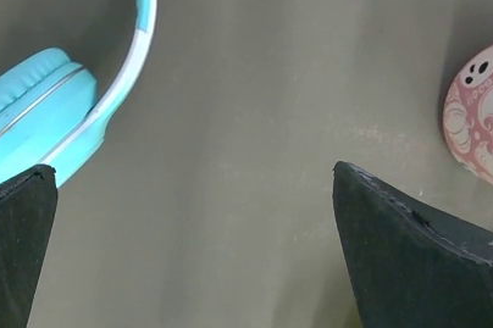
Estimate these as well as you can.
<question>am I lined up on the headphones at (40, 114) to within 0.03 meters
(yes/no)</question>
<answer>No</answer>
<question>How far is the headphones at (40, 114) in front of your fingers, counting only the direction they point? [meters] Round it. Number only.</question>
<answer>0.05</answer>
